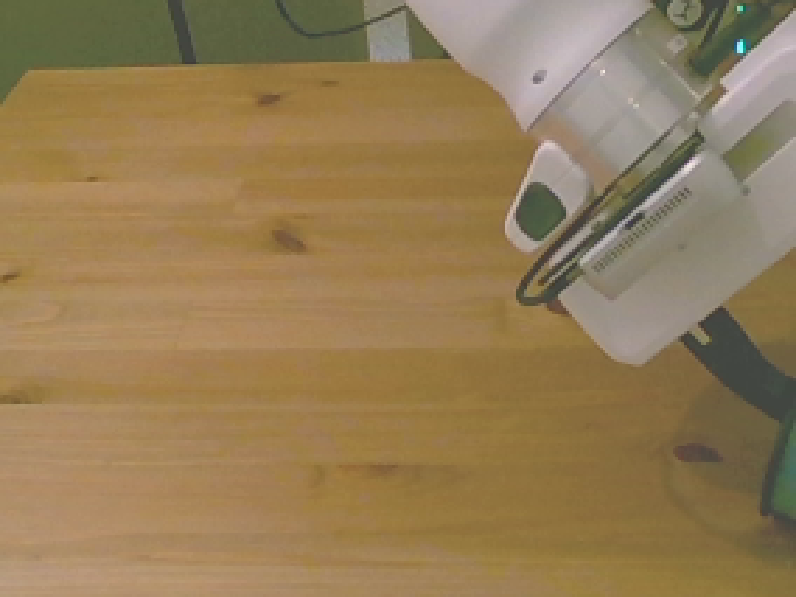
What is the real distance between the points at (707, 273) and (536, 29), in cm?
14.2
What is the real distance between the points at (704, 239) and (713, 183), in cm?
2.8
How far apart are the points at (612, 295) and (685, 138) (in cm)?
9.8
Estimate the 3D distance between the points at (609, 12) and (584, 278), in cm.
14.0
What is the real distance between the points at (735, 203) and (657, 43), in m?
0.081
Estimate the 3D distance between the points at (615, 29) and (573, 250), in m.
0.118
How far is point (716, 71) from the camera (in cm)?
49.9
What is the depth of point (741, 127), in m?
0.490
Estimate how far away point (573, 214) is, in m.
0.525
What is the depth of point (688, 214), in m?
0.517
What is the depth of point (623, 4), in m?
0.501
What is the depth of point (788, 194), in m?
0.489
